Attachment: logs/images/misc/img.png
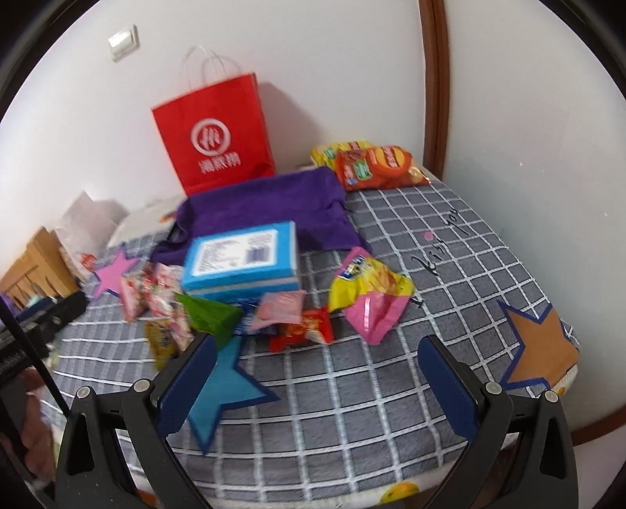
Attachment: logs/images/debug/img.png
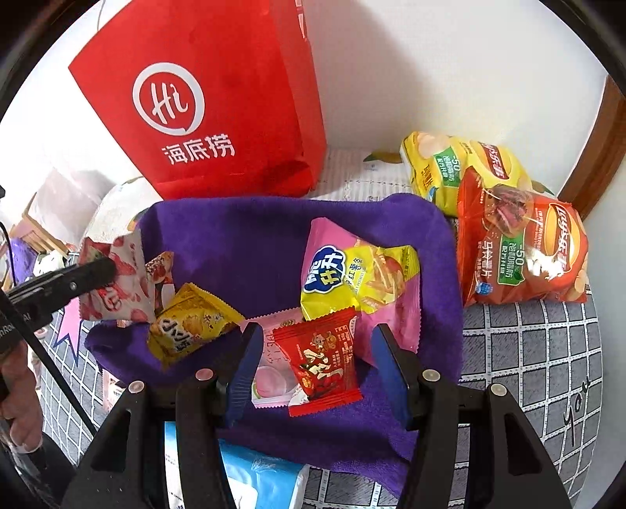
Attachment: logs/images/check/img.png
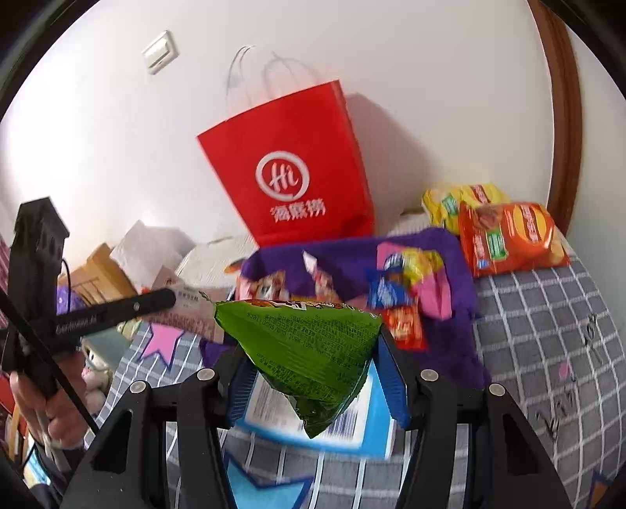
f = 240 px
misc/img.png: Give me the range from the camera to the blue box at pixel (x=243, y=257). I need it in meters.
0.290
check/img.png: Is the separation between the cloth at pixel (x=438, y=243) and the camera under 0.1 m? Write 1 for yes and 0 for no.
0
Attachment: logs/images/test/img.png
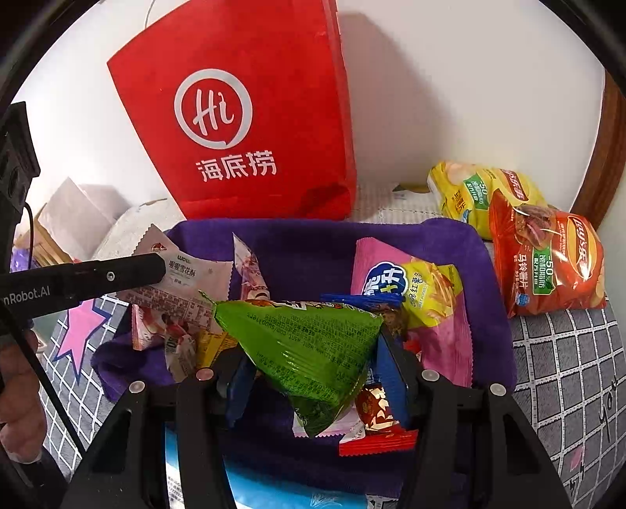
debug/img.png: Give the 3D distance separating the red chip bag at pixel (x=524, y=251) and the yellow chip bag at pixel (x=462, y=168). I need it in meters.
0.101
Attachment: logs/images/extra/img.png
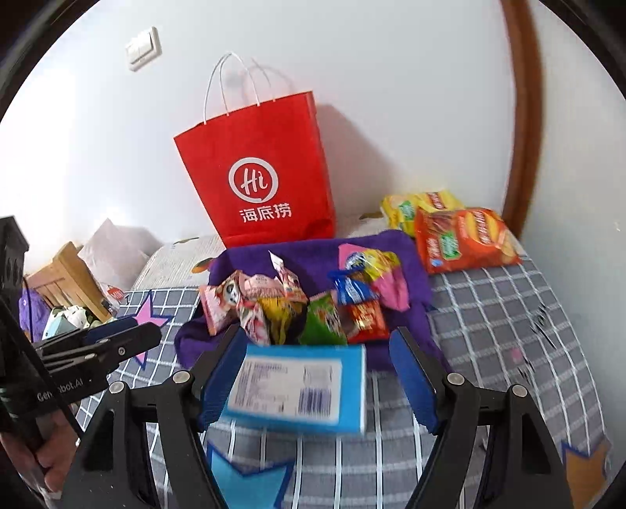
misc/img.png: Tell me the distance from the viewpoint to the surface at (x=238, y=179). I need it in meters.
0.506
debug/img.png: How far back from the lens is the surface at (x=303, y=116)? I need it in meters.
0.183
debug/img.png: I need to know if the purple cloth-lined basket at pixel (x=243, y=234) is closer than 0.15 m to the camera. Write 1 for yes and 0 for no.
0
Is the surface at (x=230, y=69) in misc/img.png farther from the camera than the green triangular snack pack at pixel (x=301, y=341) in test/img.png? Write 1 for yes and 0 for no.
1
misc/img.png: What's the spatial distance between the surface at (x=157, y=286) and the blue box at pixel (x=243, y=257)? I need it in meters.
0.146
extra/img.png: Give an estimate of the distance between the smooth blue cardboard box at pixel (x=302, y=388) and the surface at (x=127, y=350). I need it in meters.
0.158
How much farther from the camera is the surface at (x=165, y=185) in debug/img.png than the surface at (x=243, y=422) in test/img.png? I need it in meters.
0.110
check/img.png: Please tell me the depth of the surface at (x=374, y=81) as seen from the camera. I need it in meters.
0.314
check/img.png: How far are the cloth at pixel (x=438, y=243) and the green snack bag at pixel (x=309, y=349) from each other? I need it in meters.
0.294
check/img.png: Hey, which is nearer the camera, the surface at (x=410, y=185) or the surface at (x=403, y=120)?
surface at (x=403, y=120)
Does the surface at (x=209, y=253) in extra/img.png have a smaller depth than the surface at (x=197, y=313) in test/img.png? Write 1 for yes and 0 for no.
0
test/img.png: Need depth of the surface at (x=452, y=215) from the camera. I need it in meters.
0.225
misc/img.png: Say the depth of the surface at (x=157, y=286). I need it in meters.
0.295
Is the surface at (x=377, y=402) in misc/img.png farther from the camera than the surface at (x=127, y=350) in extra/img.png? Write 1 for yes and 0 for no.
1
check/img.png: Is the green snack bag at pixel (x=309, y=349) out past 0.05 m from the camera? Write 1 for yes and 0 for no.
1
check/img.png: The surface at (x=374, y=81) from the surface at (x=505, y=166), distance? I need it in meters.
0.317
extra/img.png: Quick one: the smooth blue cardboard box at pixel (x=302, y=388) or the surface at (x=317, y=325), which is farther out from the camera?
surface at (x=317, y=325)
